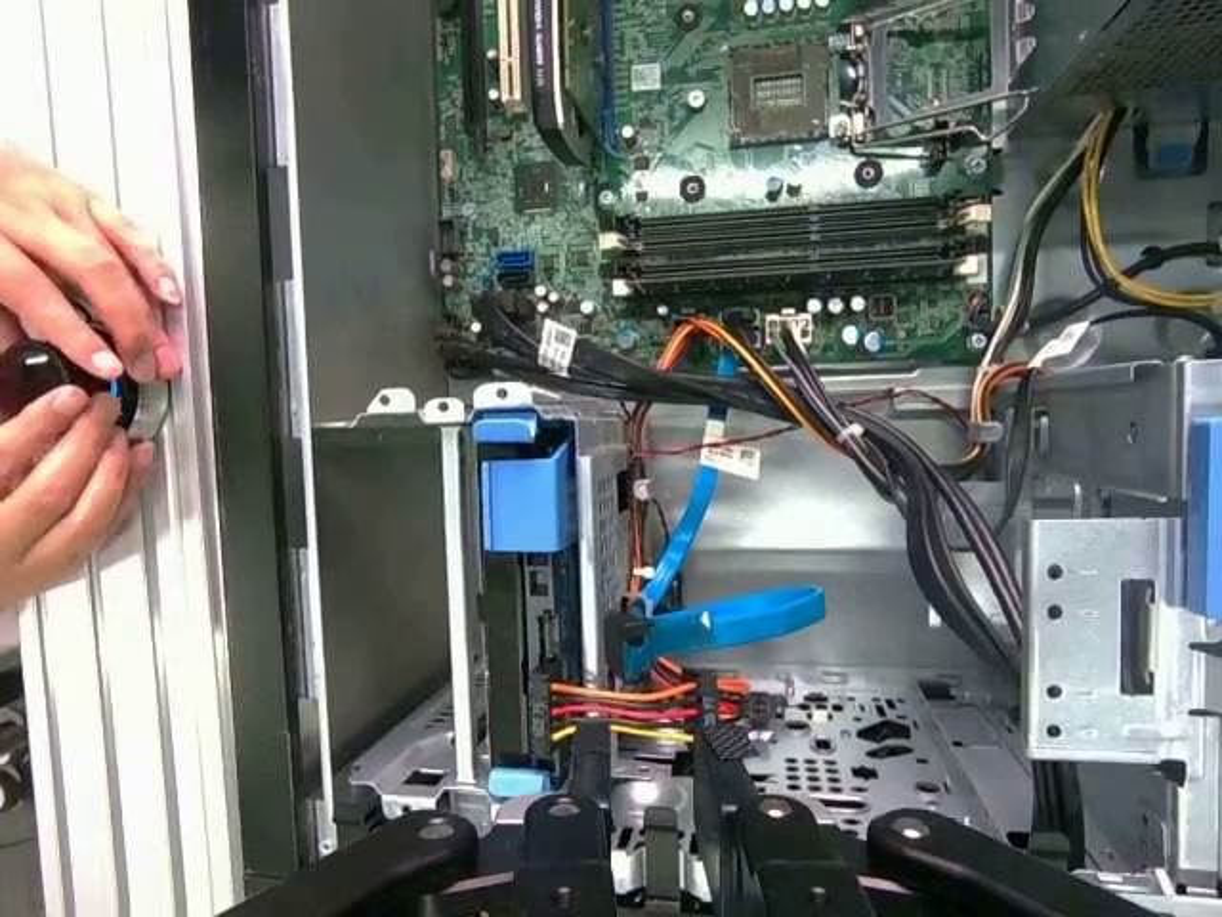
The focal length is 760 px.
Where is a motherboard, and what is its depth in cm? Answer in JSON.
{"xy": [659, 161], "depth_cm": 34.0}
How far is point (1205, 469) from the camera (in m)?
0.17
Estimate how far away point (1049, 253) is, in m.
0.32
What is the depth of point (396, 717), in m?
0.30
